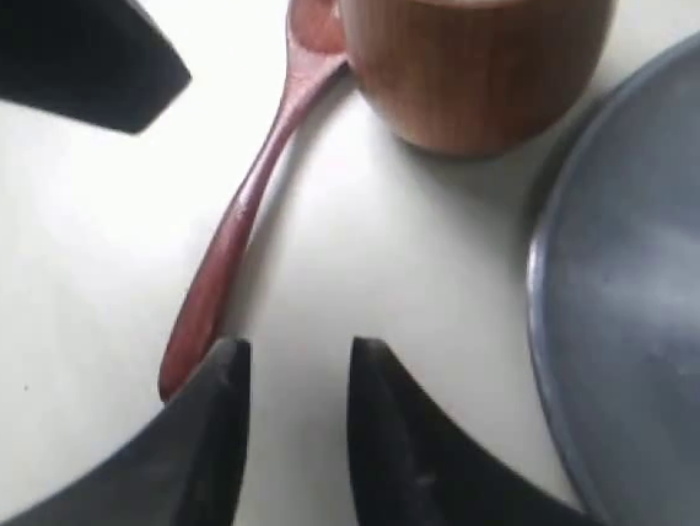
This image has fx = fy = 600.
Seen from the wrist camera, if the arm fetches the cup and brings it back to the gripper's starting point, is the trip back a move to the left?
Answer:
yes
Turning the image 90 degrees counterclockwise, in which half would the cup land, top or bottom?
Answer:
top
